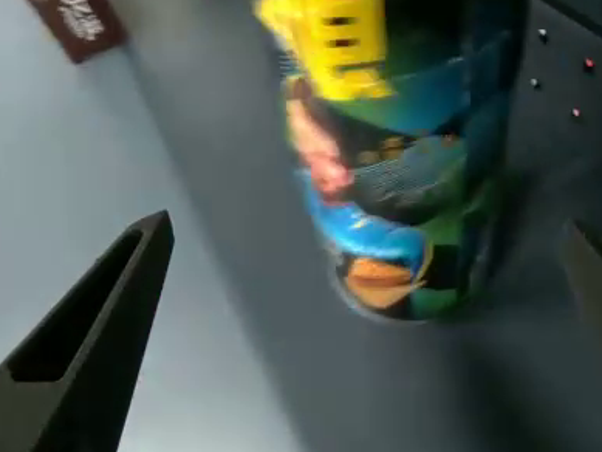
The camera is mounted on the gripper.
Q: Which sits in front relative to the camera, the surface at (457, 285) or the surface at (318, 310)?
A: surface at (457, 285)
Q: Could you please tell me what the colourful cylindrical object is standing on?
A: A dark grey surface
Q: How much more distant than the chip can at pixel (406, 169) is the surface at (22, 157)? I need it in mm. Leave out the unit.
A: 216
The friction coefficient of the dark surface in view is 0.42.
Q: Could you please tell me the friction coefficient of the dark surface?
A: 0.42
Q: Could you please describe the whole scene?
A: A blurry, colourful cylindrical container with yellow, blue and green artwork is on a dark grey surface, with a lighter area to the left. Dark gripper fingers show at the left and right edges. A brown item with pale lettering is partly visible at the top left, and a few small red and whitish dots are at the top right.
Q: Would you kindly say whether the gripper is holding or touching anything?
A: The gripper does not appear to be holding anything, as its jaws are open.
